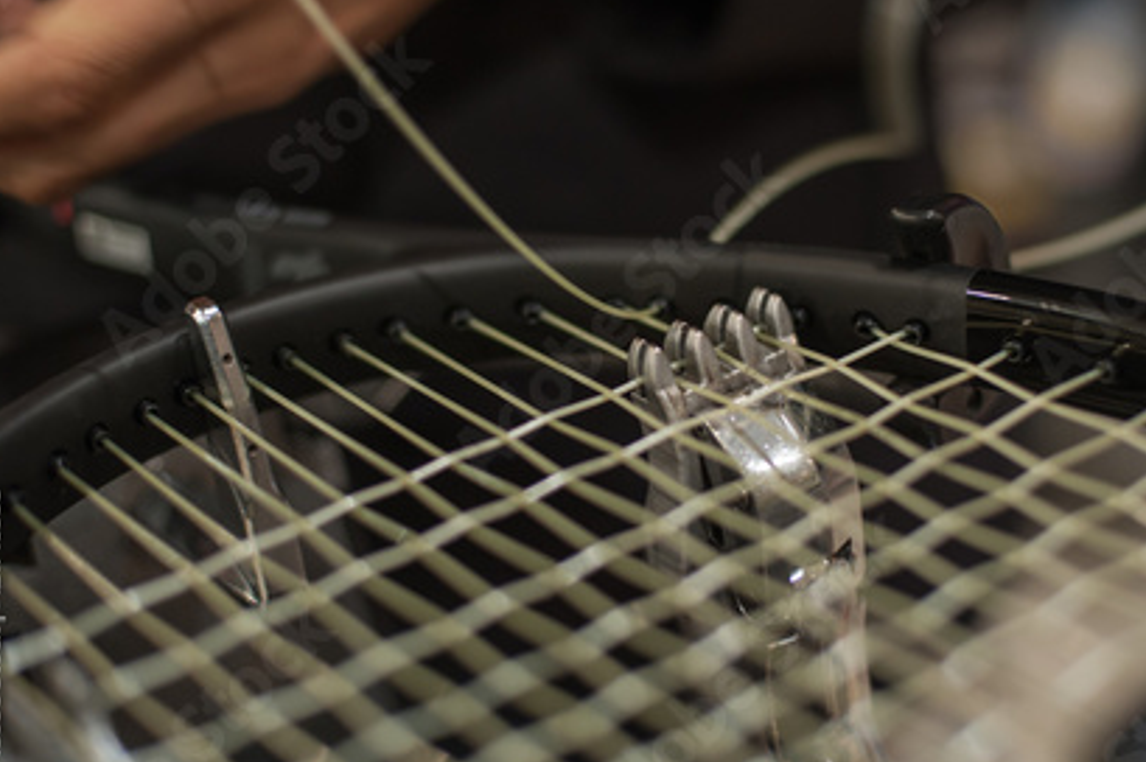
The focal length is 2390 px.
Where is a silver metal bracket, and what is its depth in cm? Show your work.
Position in the image: (242, 460)
Edges: (208, 301), (270, 598)
Span in pixels = √((270 - 208)² + (598 - 301)²) = 303 px
Actual span ≈ 5.9 cm
Distance = focal length · actual span / span in pixels = 2390 · 5.9 / 303 = 46.5 cm
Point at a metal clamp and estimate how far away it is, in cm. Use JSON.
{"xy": [777, 502], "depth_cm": 44.4}
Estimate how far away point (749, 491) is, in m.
0.443
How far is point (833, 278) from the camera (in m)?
0.484
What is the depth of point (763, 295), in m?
0.480
